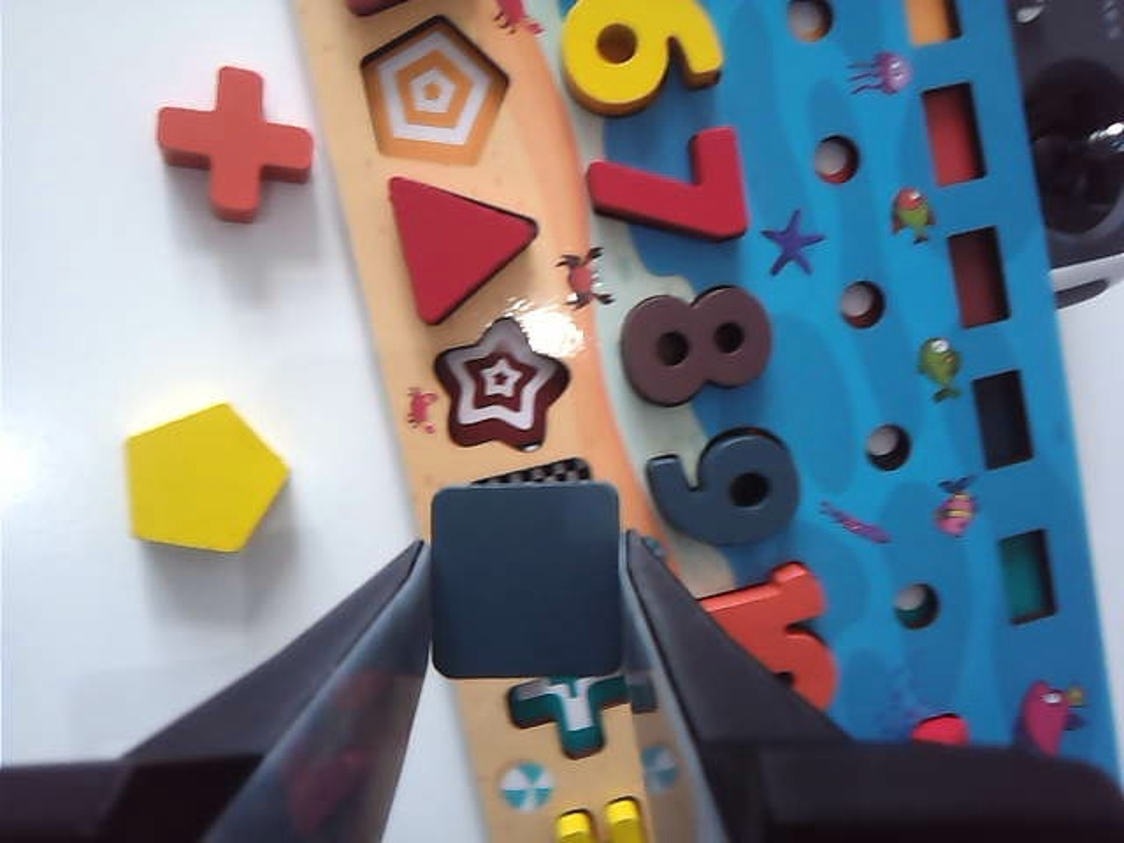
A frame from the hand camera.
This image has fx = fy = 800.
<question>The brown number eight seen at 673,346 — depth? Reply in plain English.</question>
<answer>That's 8.0 inches.</answer>
